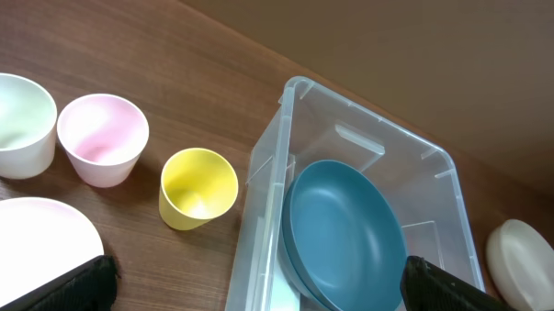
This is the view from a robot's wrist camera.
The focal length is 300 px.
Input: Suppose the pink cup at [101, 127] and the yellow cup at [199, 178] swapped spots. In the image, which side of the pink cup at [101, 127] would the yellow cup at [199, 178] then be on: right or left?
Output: left
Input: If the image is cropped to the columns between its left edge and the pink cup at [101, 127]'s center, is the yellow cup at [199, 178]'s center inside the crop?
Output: no
